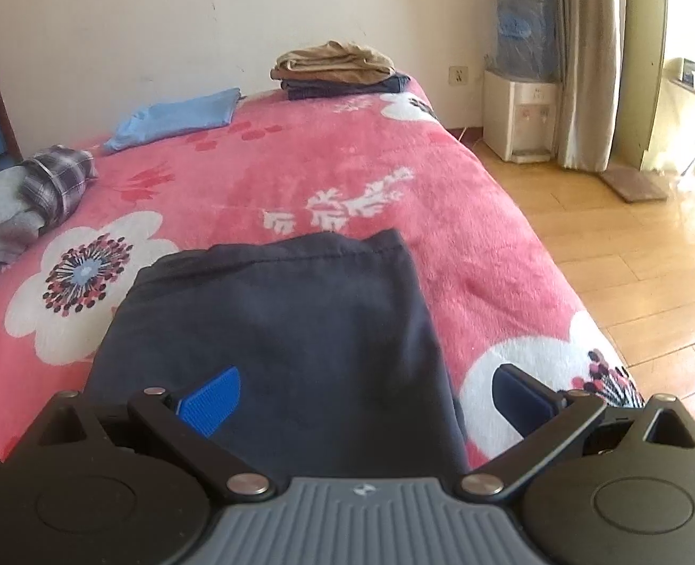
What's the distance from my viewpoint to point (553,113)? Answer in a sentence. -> From the lens, point (553,113) is about 1.258 meters away.
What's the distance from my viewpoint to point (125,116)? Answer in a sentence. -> From the lens, point (125,116) is about 1.431 meters away.
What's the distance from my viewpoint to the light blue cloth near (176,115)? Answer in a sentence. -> From the lens, the light blue cloth near (176,115) is about 0.759 meters away.
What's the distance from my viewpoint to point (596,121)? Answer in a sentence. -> From the lens, point (596,121) is about 1.157 meters away.
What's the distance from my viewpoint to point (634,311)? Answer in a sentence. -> From the lens, point (634,311) is about 0.841 meters away.
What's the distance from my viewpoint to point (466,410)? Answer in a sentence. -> From the lens, point (466,410) is about 0.213 meters away.
